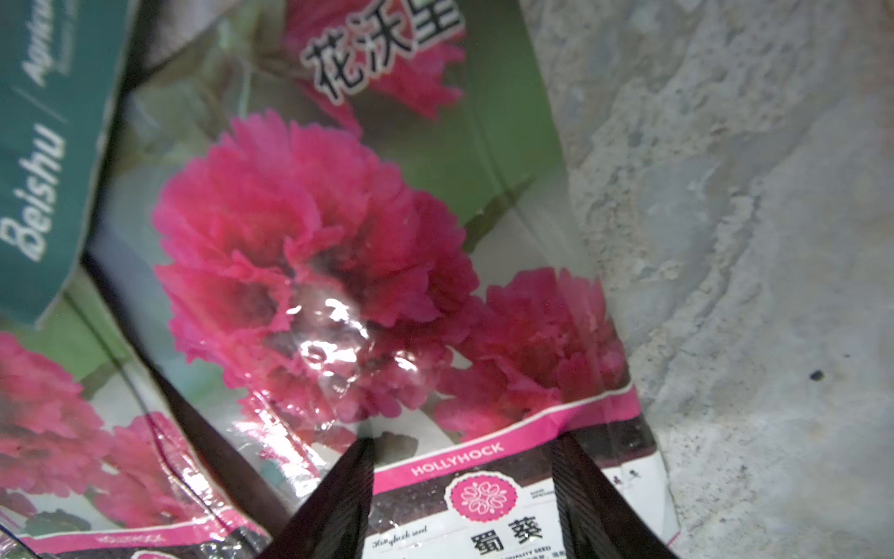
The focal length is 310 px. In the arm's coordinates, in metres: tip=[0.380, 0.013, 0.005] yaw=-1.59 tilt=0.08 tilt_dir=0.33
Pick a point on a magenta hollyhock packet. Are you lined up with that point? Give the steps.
Magenta hollyhock packet: pixel (340, 257)
Going straight down, the gripper lands at: (457, 455)
Gap right in the image ~ -0.027 m
Gap up in the image ~ 0.059 m
Image right, in the arm's axes = (cos(yaw), sin(yaw)) = (cos(-1.59), sin(-1.59)) = (-0.019, -1.000)
Image up, in the arm's axes = (-sin(yaw), cos(yaw)) = (1.000, -0.019)
Move = gap right * image right + gap up * image up = -0.027 * (-0.019, -1.000) + 0.059 * (1.000, -0.019) = (0.060, 0.026) m
New position = tip + move = (0.380, 0.013) + (0.060, 0.026) = (0.440, 0.039) m
Length of the move = sqrt(0.060**2 + 0.026**2) = 0.065 m
Lined up (within 0.02 m)? 0.065 >= 0.02, so no
